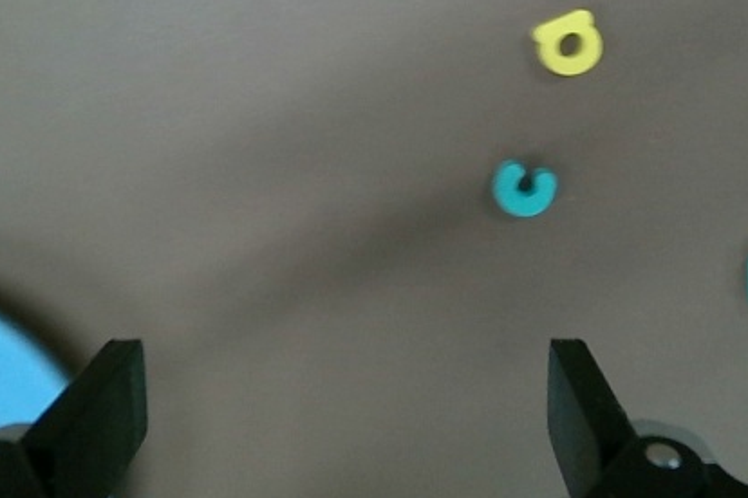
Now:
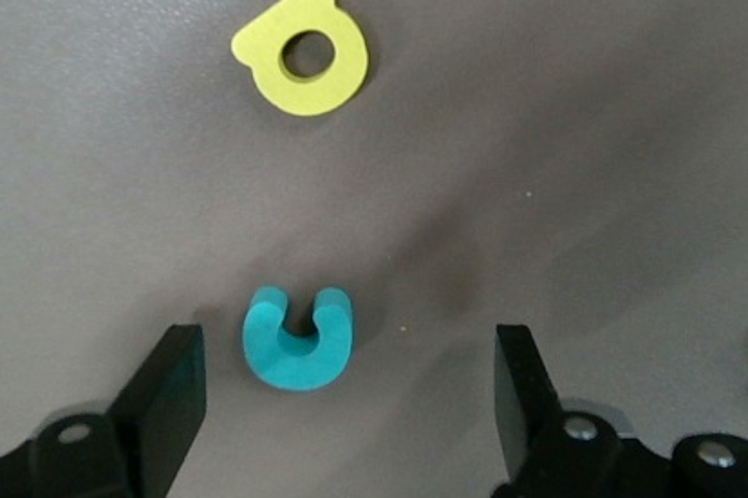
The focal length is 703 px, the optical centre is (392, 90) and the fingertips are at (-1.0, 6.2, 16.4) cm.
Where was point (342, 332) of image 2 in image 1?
[549, 190]
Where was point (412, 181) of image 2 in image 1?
[603, 119]
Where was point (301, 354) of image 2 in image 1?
[525, 196]
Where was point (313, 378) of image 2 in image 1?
[530, 209]
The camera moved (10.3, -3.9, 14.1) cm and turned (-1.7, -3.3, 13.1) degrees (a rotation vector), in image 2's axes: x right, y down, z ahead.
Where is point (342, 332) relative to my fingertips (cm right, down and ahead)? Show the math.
Same point in image 1: (549, 190)
Lens distortion: small
Corrected for the turn = (549, 190) rotated by (1.7, 3.3, -13.1) degrees = (608, 127)
Disparity in x = 608 - 342 = 266 px
Pixels from centre = 608 - 392 = 216 px
Depth = (focal length × move right - pixels from centre × move ahead) / disparity = (703 × 10.3 - 216 × 14.1) / 266 = (7240.9 - 3045.6) / 266 = 4195.3 / 266 = 15.8 cm
Right of the camera = (x - centre x) × depth / focal length = (342 - 392) × 15.8 / 703 = -1.1 cm
Down from the camera = (y - centre y) × depth / focal length = (332 - 90) × 15.8 / 703 = 5.4 cm
Offset = (right, down, depth) - fingertips = (-1.1, 5.4, 15.8) - (-1.0, 6.2, 16.4) = (-0.1, -0.8, -0.6) cm
Between the fingers? yes
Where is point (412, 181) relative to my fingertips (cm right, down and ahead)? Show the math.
Same point in image 1: (603, 119)
Lens distortion: small
Corrected for the turn = (603, 119) rotated by (1.7, 3.3, -13.1) degrees = (646, 44)
Disparity in x = 646 - 412 = 234 px
Pixels from centre = 646 - 392 = 254 px
Depth = (focal length × move right - pixels from centre × move ahead) / disparity = (703 × 10.3 - 254 × 14.1) / 234 = (7240.9 - 3581.4) / 234 = 3659.5 / 234 = 15.6 cm
Right of the camera = (x - centre x) × depth / focal length = (412 - 392) × 15.6 / 703 = 0.4 cm
Down from the camera = (y - centre y) × depth / focal length = (181 - 90) × 15.6 / 703 = 2.0 cm
Offset = (right, down, depth) - fingertips = (0.4, 2.0, 15.6) - (-1.0, 6.2, 16.4) = (1.4, -4.2, -0.8) cm
Between the fingers? no
